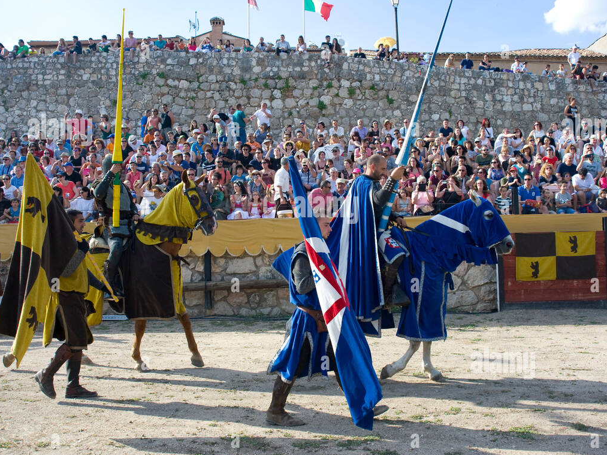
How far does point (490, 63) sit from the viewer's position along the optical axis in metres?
28.1

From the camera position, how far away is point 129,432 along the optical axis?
4630mm

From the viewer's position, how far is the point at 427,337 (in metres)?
5.93

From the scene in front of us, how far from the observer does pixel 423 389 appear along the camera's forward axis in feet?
18.9

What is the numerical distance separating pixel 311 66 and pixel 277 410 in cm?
1852

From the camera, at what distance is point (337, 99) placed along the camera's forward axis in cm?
2171

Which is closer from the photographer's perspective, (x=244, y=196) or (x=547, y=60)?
(x=244, y=196)

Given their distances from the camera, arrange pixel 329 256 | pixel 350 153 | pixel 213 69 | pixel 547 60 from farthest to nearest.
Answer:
pixel 547 60 → pixel 213 69 → pixel 350 153 → pixel 329 256

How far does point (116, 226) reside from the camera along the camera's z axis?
6.76 metres

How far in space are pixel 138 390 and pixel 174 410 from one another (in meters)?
0.91

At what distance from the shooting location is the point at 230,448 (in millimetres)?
4160

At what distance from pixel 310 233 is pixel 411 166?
9397 millimetres

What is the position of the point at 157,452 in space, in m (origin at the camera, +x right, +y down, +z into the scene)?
(-1.03, 1.59, 4.15)

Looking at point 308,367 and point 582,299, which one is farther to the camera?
point 582,299

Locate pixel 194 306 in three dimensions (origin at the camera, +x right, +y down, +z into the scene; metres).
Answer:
(-1.94, 1.40, 10.45)

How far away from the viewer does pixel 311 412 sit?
5083 mm

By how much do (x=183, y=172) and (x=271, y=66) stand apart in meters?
15.9

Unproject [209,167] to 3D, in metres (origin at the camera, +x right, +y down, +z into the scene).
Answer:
(-2.10, -1.35, 13.19)

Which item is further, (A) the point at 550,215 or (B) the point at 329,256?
(A) the point at 550,215

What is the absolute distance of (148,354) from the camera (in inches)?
305

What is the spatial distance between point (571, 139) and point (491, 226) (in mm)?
13095

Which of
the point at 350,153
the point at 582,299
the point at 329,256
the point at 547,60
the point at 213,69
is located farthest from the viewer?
the point at 547,60

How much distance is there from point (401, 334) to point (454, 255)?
992 mm
